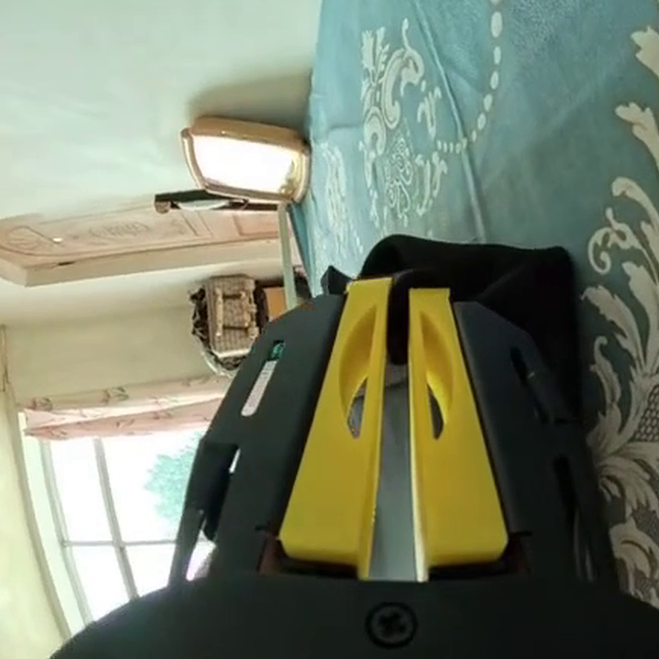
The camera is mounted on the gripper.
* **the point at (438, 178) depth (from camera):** 0.31 metres.
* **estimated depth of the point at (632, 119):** 0.11 metres.
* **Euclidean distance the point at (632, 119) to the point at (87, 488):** 4.36 metres.
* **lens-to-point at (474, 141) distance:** 0.24 metres.
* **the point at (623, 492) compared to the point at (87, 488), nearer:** The point at (623, 492).
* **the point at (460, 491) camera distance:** 0.07 metres.
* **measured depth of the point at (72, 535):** 3.43 metres.
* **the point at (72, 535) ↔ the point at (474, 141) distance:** 4.59 metres.
